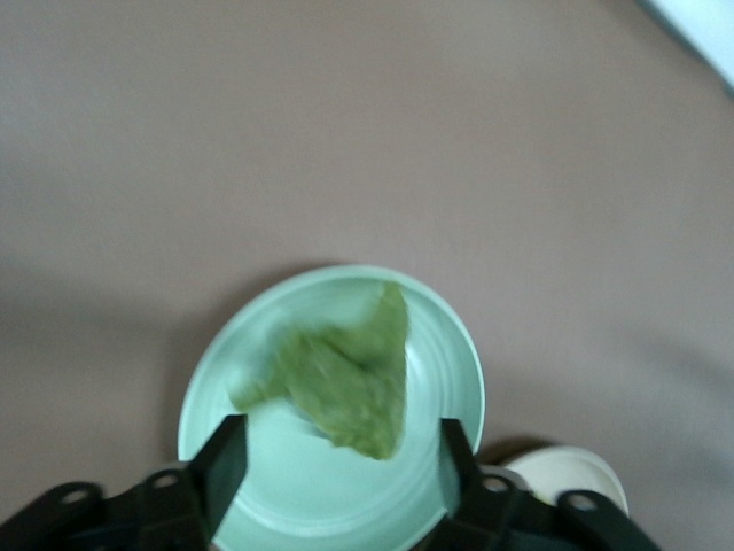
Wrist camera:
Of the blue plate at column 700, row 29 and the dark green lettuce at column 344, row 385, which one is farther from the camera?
The blue plate lies farther out.
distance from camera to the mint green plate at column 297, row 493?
280 millimetres from the camera.
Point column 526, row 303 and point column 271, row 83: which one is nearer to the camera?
Point column 271, row 83 sits closer.
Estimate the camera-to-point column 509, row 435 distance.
Its depth is about 346 millimetres.
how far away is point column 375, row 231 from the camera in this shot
It's 288 millimetres away.
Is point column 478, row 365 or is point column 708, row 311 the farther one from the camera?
Point column 708, row 311 is farther.
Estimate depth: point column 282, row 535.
It's about 272 millimetres away.
